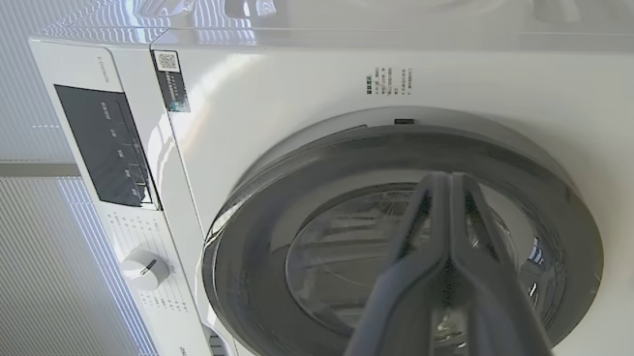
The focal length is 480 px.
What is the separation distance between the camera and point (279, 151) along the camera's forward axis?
20.00 inches

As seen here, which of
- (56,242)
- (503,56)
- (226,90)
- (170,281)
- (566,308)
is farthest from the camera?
(56,242)

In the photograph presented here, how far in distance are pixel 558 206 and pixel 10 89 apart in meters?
1.540

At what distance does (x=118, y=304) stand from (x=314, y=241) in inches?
62.63

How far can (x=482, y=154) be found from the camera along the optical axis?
1.388ft

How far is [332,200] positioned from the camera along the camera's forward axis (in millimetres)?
518

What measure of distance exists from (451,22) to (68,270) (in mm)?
1773

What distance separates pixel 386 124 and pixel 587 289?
1.038 ft

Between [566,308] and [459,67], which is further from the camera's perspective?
[566,308]

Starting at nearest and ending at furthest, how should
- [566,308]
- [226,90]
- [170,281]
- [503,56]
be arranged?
[503,56] < [226,90] < [566,308] < [170,281]

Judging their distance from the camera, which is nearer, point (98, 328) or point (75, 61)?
point (75, 61)

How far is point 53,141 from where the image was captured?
5.269 ft

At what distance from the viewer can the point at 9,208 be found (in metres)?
1.752

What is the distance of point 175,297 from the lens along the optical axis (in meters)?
0.690

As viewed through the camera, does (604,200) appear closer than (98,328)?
Yes

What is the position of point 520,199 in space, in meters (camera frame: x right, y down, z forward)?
(0.202, 0.025, 0.462)

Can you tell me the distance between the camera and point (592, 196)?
0.500 m

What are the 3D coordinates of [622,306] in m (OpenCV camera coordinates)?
(0.414, 0.183, 0.613)

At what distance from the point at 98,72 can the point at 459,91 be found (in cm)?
34.1

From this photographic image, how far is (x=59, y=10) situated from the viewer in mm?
1359

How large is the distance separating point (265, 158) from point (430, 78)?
0.621 feet

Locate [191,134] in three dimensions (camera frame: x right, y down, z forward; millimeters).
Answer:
(-122, -45, 520)

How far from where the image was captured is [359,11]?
0.507 metres
